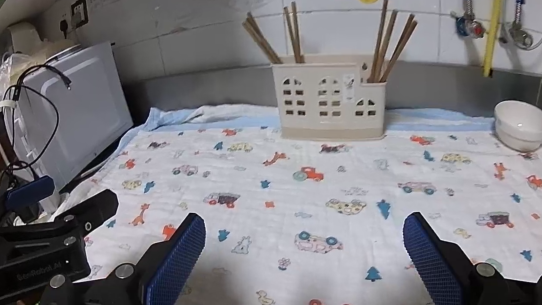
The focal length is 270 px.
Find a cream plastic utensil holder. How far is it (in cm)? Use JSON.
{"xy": [323, 95], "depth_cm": 44.8}
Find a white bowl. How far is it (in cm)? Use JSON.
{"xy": [521, 123], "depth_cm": 42.1}
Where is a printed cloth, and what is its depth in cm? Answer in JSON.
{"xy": [304, 289], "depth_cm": 24.1}
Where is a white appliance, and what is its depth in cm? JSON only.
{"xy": [94, 113], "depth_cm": 47.9}
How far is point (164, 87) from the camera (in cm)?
61.0
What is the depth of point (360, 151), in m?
0.444
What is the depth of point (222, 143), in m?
0.509
